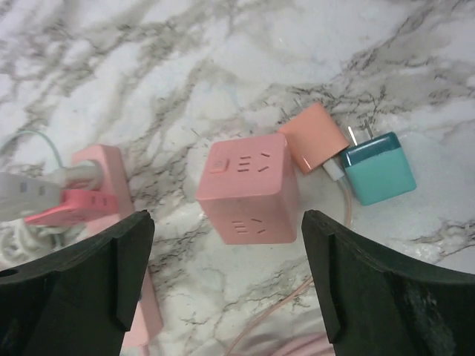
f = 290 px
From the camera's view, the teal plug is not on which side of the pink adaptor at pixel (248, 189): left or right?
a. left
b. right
a
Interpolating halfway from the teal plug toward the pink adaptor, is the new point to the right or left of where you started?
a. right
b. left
b
